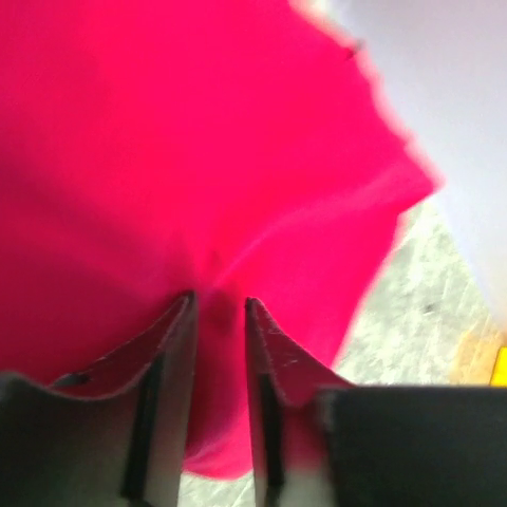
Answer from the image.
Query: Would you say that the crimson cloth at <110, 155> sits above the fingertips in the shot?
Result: Yes
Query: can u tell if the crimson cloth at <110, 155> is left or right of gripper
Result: Left
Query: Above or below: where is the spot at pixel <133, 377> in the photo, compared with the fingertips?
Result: Below
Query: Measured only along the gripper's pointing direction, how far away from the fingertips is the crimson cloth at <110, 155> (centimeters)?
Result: About 3.1 cm
